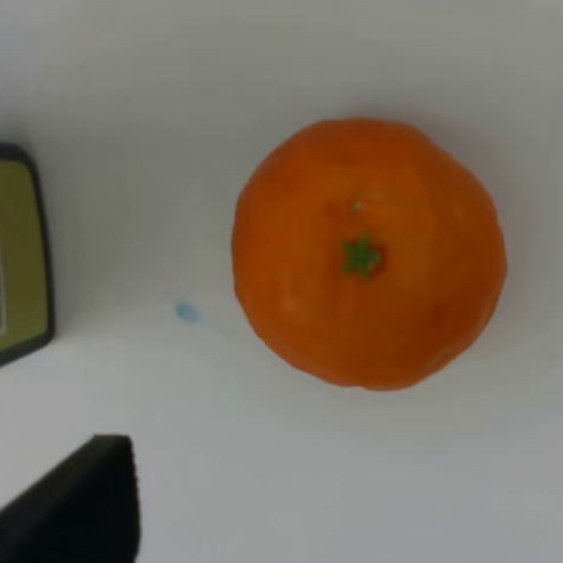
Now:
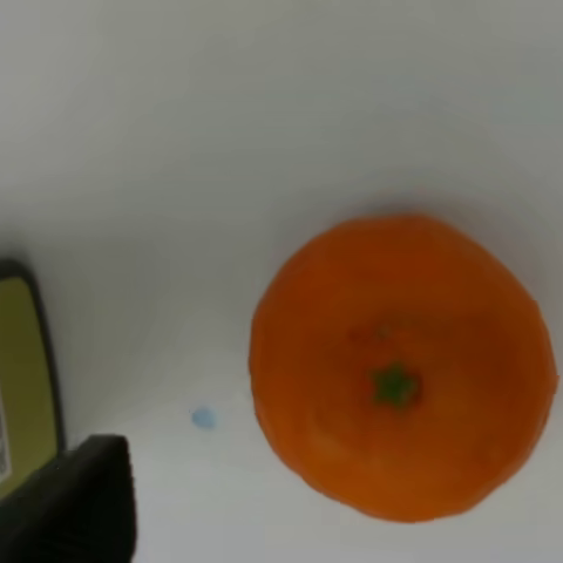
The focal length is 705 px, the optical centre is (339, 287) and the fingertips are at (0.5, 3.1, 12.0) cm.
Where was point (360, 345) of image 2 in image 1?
[333, 220]
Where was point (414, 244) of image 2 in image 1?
[386, 138]
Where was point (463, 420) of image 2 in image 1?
[422, 291]
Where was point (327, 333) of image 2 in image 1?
[304, 209]
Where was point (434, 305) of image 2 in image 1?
[401, 188]
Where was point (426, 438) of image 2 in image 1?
[388, 305]
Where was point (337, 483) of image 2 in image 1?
[307, 347]
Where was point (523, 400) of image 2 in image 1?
[476, 280]
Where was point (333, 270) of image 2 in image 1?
[312, 155]
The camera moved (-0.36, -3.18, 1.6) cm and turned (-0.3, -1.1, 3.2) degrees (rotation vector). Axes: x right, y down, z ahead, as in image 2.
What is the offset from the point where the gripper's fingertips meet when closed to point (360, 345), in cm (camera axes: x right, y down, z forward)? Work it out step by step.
Same point in image 1: (333, 220)
Lens distortion: small
Without the rotation = (333, 220) rotated by (0.3, 1.1, -3.2) degrees = (343, 216)
Disparity in y = 216 - 345 = -129 px
Pixels from centre = 216 - 287 = -71 px
Depth = (focal length * move down - pixels from centre * move ahead) / disparity = (705 * (-3.18) - (-71) * 1.6) / (-129) = (-2241.9 - (-113.6)) / (-129) = -2128.3 / (-129) = 16.5 cm
Right of the camera = (x - centre x) * depth / focal length = (360 - 339) * 16.5 / 705 = 0.5 cm
Down from the camera = (y - centre y) * depth / focal length = (345 - 287) * 16.5 / 705 = 1.4 cm
From the fingertips = (right, down, depth) - fingertips = (0.5, 1.4, 16.5) - (0.5, 3.1, 12.0) = (0.0, -1.7, 4.5) cm
Between the fingers? no
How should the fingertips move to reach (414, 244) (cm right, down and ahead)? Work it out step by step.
Same point in image 1: (386, 138)
Lens distortion: small
Without the rotation = (386, 138) rotated by (0.3, 1.1, -3.2) degrees = (391, 131)
Disparity in y = 131 - 244 = -113 px
Pixels from centre = 131 - 287 = -156 px
Depth = (focal length * move down - pixels from centre * move ahead) / disparity = (705 * (-3.18) - (-156) * 1.6) / (-113) = (-2241.9 - (-249.6)) / (-113) = -1992.3 / (-113) = 17.6 cm
Right of the camera = (x - centre x) * depth / focal length = (414 - 339) * 17.6 / 705 = 1.9 cm
Down from the camera = (y - centre y) * depth / focal length = (244 - 287) * 17.6 / 705 = -1.1 cm
From the fingertips = (right, down, depth) - fingertips = (1.9, -1.1, 17.6) - (0.5, 3.1, 12.0) = (1.4, -4.2, 5.6) cm
Between the fingers? no
